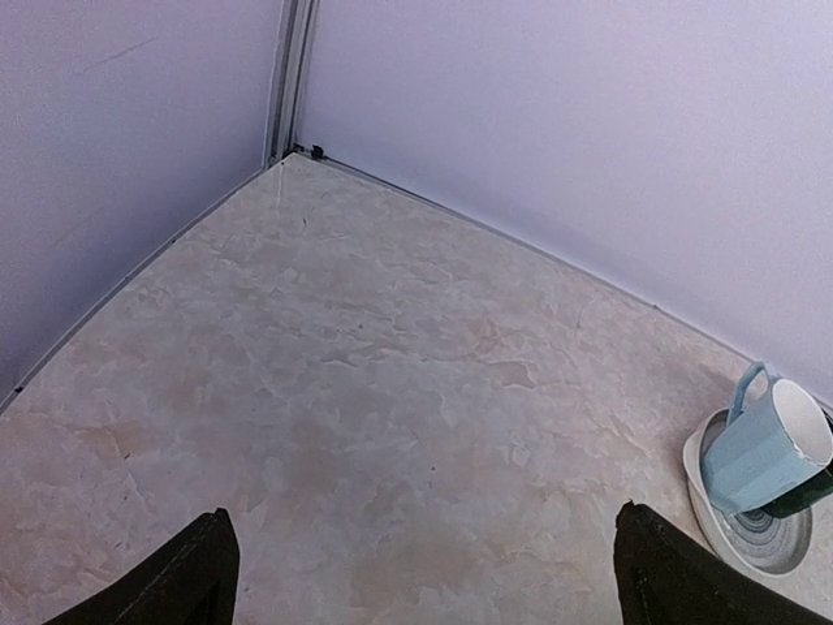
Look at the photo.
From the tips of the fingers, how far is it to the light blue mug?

31.1 centimeters

